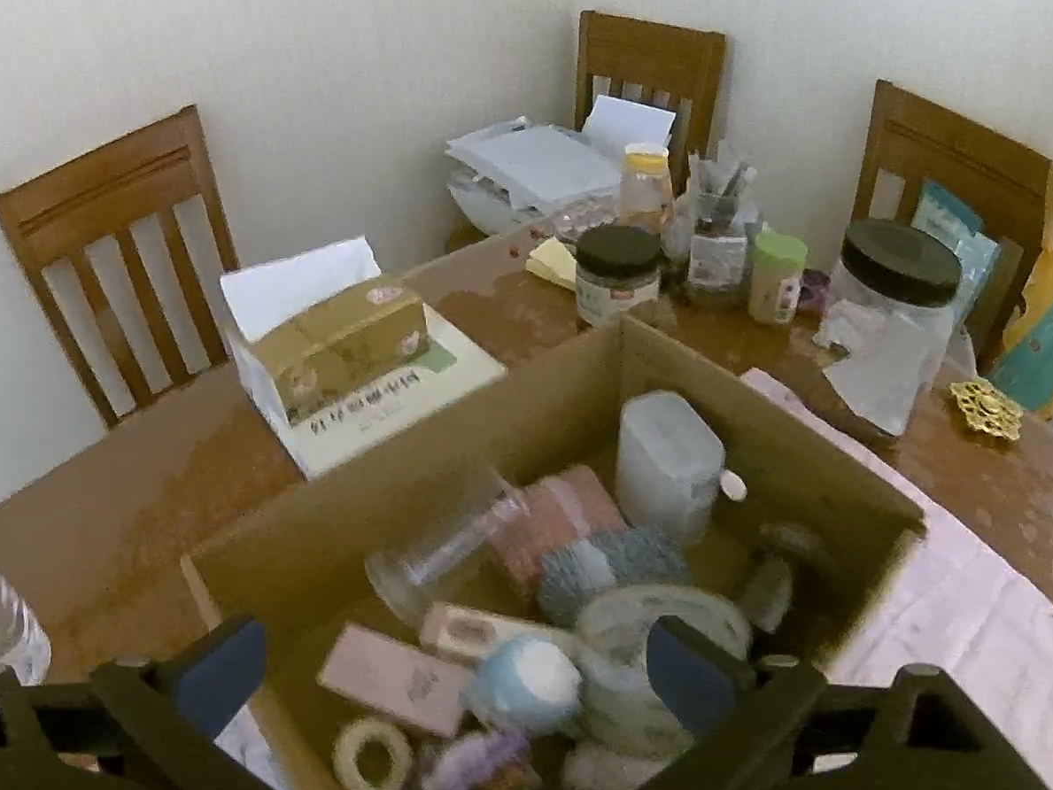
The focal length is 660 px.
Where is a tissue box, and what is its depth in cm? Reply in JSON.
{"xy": [367, 329], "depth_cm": 47.2}
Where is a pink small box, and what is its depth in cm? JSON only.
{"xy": [377, 673], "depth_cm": 32.5}
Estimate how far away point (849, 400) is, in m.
0.429
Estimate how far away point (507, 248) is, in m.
0.683
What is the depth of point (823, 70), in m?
0.893
